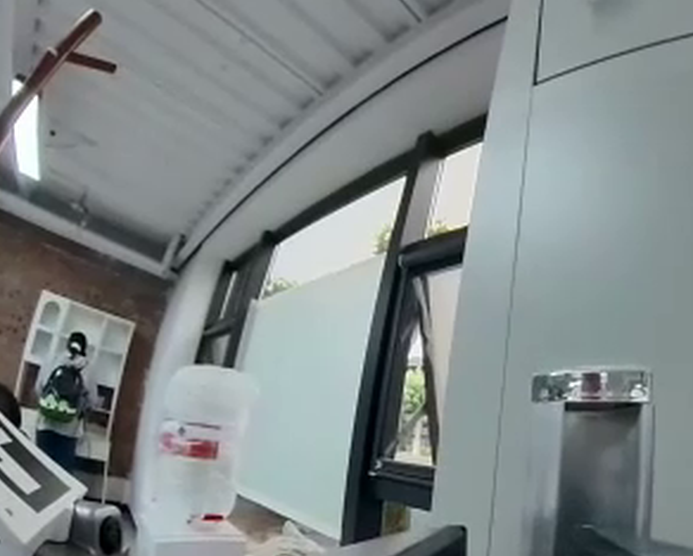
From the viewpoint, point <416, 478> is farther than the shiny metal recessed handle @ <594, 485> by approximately 0.90 meters.
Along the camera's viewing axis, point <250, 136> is 2.57 meters out.
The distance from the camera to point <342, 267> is 1.99 meters.
